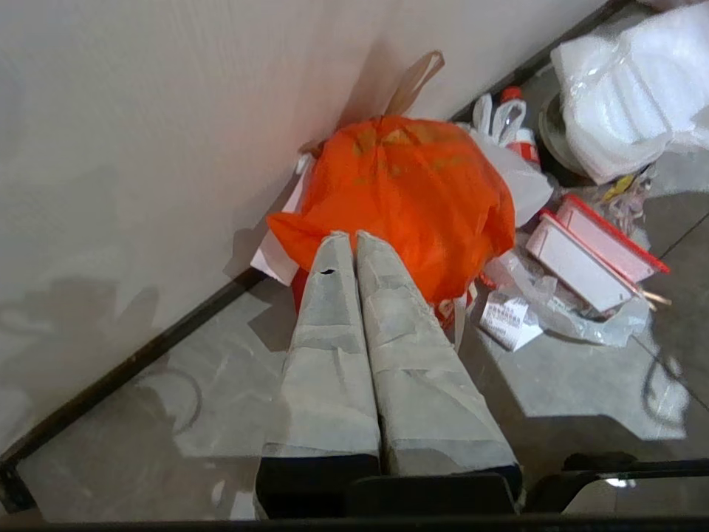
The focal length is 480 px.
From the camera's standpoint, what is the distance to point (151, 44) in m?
0.286

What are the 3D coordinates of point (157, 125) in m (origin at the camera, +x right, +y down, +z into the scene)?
(-0.145, -0.104, 0.341)

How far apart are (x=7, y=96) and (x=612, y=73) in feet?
2.556

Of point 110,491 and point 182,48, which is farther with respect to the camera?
point 110,491

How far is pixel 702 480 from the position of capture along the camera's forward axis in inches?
17.27

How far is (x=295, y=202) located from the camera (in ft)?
1.688

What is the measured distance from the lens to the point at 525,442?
68.6 cm

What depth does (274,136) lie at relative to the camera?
465 mm

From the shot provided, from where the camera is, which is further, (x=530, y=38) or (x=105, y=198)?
(x=530, y=38)

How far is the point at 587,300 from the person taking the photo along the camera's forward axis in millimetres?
685

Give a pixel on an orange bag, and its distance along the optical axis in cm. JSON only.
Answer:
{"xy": [405, 192], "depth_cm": 45.6}

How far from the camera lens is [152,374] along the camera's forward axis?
0.674 meters

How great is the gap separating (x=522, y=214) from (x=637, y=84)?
0.333m

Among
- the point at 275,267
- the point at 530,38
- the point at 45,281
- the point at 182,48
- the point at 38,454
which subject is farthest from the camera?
the point at 530,38

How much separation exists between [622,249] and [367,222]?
0.443m

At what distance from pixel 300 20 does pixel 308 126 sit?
0.452 ft

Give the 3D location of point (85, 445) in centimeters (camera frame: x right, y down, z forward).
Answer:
(-37.9, 25.4, 63.4)

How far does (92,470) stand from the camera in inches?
24.61
